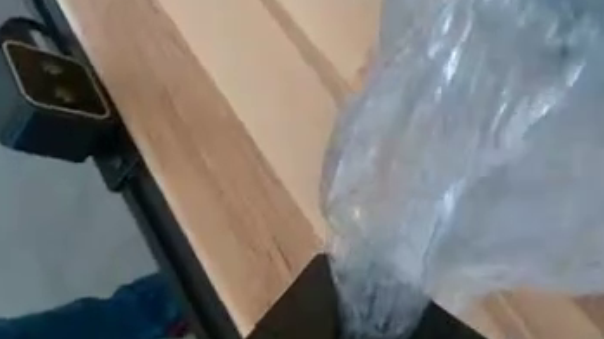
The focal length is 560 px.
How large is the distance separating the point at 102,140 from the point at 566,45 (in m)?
0.21

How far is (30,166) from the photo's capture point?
5.367ft

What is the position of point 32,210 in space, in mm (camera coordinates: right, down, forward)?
(-778, 118, 1602)

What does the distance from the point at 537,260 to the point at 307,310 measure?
109mm

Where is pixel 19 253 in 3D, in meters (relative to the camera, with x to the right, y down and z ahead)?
(-0.819, 0.244, 1.606)

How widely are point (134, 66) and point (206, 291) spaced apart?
11.9 cm

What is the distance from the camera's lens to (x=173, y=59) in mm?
266

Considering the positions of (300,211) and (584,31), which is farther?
(300,211)

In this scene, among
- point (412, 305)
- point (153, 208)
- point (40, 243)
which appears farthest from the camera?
point (40, 243)

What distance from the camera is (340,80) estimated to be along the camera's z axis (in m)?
0.22

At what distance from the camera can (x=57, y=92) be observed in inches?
9.87

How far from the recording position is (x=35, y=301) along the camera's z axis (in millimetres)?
1538

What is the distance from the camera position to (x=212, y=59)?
0.25 metres

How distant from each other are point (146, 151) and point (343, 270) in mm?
193

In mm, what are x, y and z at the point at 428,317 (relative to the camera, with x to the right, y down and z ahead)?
(17, 20, 77)

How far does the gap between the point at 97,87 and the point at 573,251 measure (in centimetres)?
22.3

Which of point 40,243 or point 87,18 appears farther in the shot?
point 40,243

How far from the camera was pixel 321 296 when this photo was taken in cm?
8.3

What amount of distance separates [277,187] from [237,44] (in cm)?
6.8

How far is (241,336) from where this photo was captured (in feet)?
0.74

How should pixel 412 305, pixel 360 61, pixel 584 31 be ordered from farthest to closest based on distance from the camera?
pixel 360 61
pixel 584 31
pixel 412 305

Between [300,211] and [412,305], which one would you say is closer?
[412,305]

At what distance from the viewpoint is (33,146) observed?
0.25m
